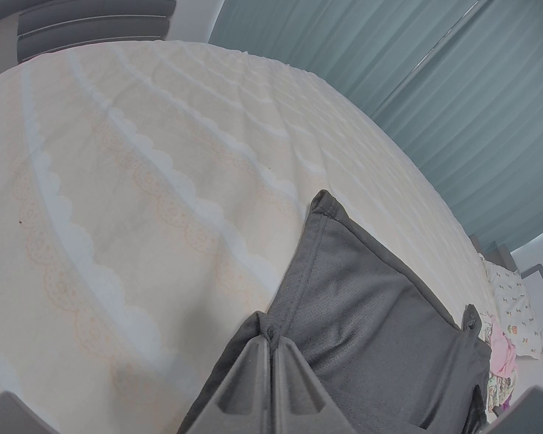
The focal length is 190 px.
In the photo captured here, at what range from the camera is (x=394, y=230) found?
0.254 meters

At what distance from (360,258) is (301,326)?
97 mm

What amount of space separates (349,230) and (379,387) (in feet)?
0.450

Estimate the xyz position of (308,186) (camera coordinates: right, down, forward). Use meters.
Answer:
(0.039, -0.033, 0.200)

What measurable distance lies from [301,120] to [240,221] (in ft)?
0.855

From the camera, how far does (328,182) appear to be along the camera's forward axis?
0.227 meters

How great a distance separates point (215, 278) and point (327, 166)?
8.39 inches

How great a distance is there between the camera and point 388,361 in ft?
0.371

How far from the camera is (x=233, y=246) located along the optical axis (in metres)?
0.121

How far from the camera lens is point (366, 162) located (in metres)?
0.371

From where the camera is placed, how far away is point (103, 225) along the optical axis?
0.087 m

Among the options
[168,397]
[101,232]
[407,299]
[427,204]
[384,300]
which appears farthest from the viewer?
[427,204]

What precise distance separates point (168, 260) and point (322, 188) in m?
0.170

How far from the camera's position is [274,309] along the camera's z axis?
0.104 m

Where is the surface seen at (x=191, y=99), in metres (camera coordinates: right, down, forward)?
(-0.098, -0.148, 0.210)

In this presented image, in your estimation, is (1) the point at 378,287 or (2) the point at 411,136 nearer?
(1) the point at 378,287

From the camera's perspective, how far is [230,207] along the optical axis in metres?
0.138

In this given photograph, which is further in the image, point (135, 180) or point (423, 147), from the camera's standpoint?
point (423, 147)

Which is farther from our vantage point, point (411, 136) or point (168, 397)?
point (411, 136)

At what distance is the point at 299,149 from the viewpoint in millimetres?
240

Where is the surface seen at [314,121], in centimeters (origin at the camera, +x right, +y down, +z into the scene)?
(8.4, -19.1, 35.8)

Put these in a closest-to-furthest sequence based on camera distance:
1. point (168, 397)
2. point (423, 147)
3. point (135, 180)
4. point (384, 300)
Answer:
point (168, 397)
point (135, 180)
point (384, 300)
point (423, 147)

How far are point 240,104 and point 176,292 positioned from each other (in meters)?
0.259
